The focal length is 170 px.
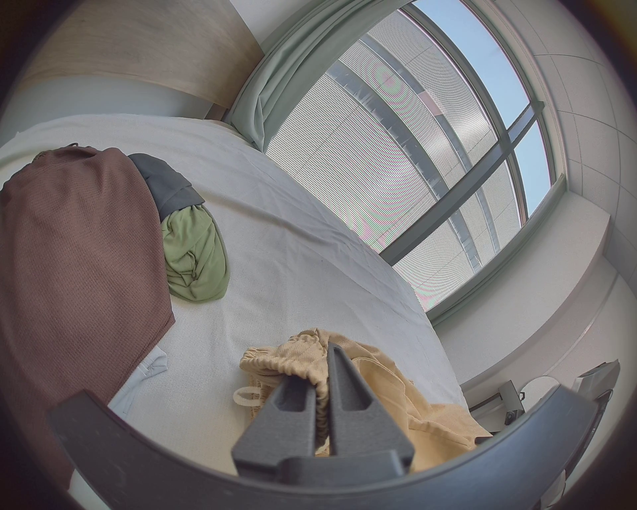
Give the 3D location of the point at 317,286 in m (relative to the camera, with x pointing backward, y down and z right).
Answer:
(-0.388, 0.069, -0.002)

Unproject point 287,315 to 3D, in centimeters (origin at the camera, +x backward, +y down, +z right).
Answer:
(-26.8, 9.7, -5.0)

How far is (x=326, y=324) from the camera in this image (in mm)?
320

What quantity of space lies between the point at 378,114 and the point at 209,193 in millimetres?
1162

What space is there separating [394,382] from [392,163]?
1.294 meters

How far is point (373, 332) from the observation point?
1.378ft

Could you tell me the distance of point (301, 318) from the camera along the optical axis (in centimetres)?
28.4

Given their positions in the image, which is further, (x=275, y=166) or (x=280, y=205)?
(x=275, y=166)

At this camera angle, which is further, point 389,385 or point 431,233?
point 431,233

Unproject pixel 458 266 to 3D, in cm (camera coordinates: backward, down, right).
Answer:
(-146.6, 11.3, 144.4)

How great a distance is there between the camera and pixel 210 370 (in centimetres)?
13.8

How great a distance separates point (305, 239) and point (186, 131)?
0.547 metres

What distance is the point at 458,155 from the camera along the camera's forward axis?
1.019 meters

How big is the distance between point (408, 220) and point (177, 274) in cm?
151.3

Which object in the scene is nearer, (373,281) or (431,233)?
(373,281)

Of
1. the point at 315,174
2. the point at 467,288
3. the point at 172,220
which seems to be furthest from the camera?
the point at 467,288

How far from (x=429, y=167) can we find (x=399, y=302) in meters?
1.049

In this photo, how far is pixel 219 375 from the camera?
141mm

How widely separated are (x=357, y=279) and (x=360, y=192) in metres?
0.803

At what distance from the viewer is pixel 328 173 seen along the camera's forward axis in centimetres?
108.9

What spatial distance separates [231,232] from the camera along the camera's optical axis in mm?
300

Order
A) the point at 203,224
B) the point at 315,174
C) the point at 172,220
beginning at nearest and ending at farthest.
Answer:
the point at 172,220 → the point at 203,224 → the point at 315,174

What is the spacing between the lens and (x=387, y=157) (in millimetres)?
1035
